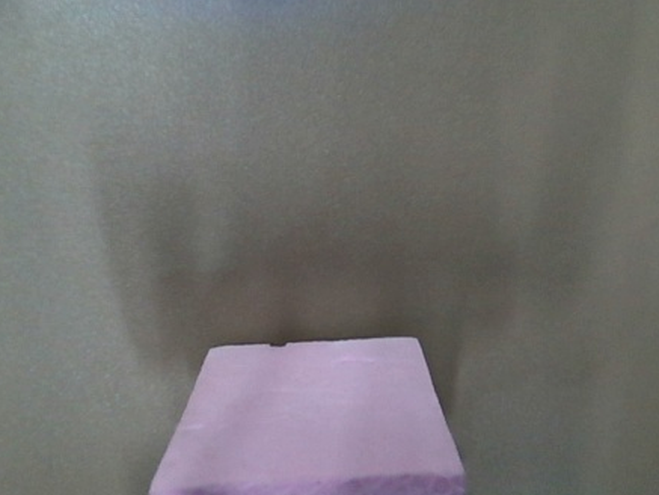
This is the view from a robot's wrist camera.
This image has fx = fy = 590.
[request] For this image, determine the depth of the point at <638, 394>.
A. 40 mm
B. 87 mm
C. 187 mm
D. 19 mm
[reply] C.
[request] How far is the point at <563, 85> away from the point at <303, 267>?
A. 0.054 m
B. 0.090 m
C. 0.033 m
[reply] B.
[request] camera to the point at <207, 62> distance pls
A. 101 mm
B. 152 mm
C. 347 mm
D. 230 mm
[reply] B.
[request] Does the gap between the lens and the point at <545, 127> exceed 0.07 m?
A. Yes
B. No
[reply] A.
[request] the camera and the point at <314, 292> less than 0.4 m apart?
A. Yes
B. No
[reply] A.
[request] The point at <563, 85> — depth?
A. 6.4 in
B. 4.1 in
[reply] A.
